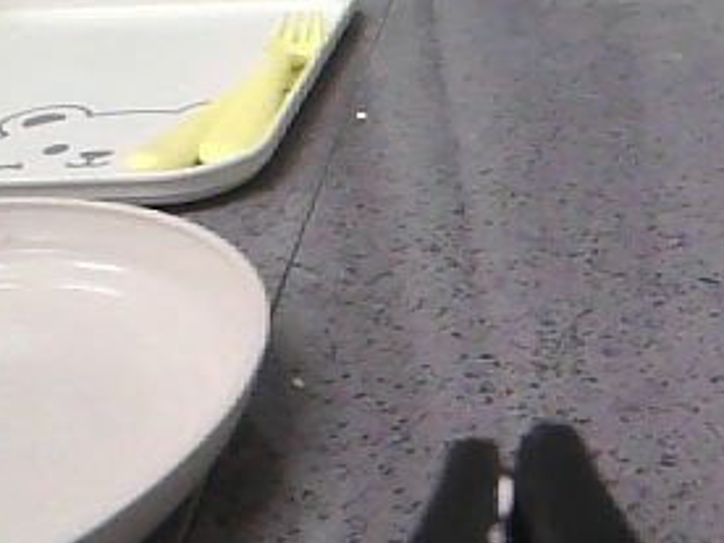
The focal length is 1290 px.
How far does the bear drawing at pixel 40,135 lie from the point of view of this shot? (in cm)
Looks like 52 cm.
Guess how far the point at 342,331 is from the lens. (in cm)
Its depth is about 36 cm.
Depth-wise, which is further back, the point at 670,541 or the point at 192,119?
It would be the point at 192,119.
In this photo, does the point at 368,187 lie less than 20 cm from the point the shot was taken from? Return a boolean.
False
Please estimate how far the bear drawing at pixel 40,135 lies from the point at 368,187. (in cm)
I'd say 15 cm.
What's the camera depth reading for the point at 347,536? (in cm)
The point at 347,536 sits about 28 cm away.
